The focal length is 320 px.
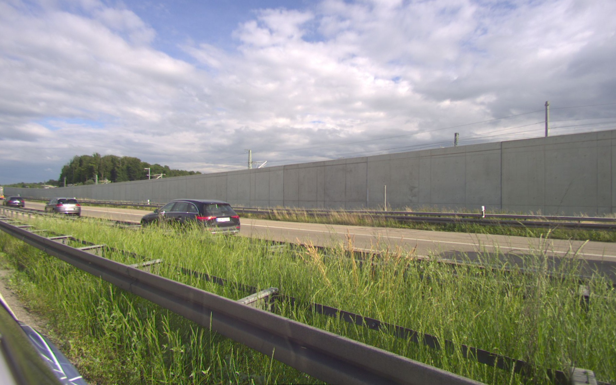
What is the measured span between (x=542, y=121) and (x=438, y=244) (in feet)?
114

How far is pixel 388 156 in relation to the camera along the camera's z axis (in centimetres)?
2620

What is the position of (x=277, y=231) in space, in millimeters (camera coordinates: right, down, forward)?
(-711, 1061, 8772)

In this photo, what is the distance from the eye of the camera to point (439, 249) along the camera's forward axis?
32.9 feet

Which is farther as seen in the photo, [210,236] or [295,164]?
[295,164]

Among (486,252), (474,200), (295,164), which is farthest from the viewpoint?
(295,164)

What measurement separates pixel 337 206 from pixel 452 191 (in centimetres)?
1005

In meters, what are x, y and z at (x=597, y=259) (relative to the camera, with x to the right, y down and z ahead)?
(7.71, 1.72, 8.39)

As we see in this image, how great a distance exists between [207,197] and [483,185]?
33.2m

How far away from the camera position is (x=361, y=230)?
17.0m

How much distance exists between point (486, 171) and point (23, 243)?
23.7 m

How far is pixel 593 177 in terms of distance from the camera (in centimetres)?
1804

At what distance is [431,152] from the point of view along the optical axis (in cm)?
2391

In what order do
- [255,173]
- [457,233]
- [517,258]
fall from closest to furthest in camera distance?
[517,258] → [457,233] → [255,173]

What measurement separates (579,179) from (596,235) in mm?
6715

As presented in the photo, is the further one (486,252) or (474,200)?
(474,200)

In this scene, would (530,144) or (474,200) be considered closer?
(530,144)

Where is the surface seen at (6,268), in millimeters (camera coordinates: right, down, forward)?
(-6154, 1555, 6648)

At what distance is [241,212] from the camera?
9.11 metres

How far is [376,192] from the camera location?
88.1 feet

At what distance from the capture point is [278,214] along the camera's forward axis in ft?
29.4

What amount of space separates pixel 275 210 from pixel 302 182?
2341cm

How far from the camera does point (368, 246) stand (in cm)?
1048
